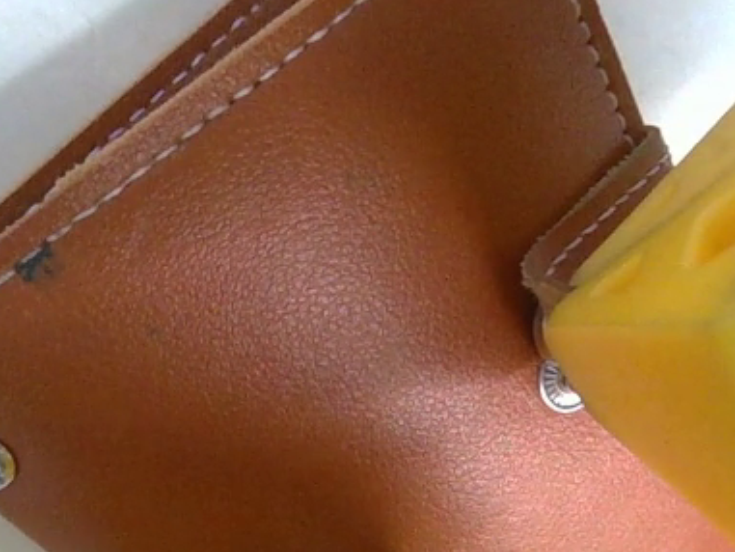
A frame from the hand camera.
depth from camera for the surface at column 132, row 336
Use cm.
roughly 7.3 centimeters
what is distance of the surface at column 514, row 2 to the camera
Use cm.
roughly 8.2 centimeters
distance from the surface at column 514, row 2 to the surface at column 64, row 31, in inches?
roughly 1.9 inches
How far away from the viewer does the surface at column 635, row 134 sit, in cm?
roughly 9.2 centimeters
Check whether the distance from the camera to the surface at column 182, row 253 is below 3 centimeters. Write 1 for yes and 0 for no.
0
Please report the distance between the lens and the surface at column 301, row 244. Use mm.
roughly 77 millimeters
